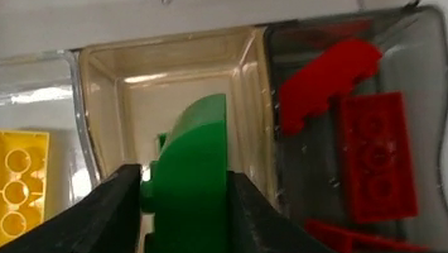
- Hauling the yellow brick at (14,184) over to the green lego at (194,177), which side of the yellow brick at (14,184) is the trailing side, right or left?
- Left
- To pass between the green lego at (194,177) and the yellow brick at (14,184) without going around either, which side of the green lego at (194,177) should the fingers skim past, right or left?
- Left
